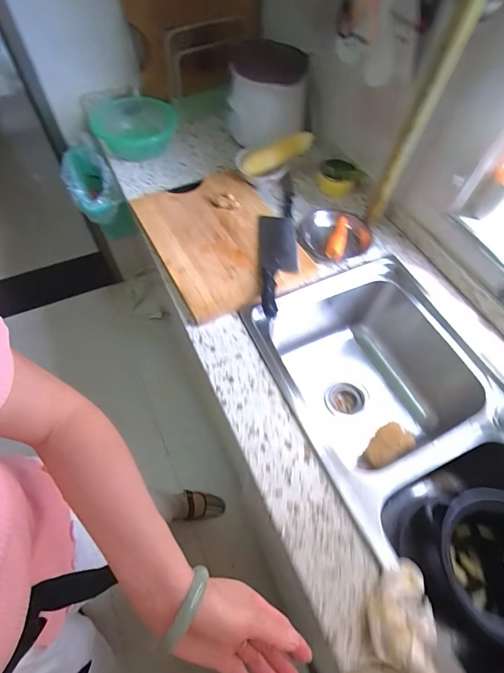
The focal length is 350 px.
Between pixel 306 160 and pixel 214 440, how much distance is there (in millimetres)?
1029

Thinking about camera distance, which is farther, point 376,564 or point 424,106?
point 424,106

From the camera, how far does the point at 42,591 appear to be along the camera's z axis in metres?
0.369

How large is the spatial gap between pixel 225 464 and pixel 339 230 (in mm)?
940

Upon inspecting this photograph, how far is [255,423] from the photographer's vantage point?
0.596 m

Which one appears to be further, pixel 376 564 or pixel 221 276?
pixel 221 276

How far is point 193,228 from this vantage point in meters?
0.804

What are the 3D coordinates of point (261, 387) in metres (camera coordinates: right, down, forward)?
(0.017, 0.093, 0.635)

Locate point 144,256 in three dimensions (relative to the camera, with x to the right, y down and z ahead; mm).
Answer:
(-522, -388, 1686)

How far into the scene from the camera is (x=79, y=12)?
0.983 m

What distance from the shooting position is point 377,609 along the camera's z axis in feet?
1.454

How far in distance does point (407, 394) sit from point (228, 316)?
471 millimetres

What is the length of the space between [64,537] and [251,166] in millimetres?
884

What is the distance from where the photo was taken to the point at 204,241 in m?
0.780

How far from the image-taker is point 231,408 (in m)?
0.605

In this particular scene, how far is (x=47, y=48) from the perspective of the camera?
1085 millimetres

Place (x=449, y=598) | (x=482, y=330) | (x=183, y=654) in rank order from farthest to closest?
(x=482, y=330)
(x=449, y=598)
(x=183, y=654)

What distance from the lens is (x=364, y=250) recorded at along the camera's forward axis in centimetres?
80.6

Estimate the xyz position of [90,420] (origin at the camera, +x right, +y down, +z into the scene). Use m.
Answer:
(-0.169, 0.088, 0.364)

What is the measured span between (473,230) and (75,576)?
92.3cm

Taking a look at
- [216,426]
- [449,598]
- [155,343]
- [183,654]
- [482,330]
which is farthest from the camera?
[155,343]

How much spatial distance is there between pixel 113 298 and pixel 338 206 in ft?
3.918
